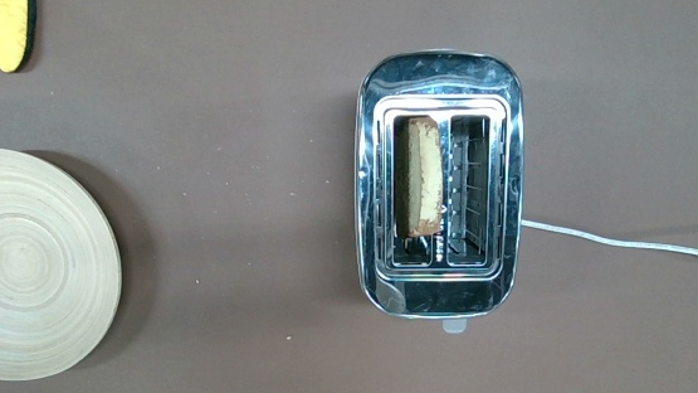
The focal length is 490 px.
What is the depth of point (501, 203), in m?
0.45
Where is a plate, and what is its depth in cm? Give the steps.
Location: (42, 265)
Endpoints: (41, 160), (41, 377)
Size in the image = 377 - 160 = 217 px
Physical size ≈ 29.4 cm
Distance from the camera = focal length × physical size / size in the image = 490 × 29.4 / 217 = 66.4 cm
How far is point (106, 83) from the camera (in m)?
0.61
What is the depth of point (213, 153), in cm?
62.3
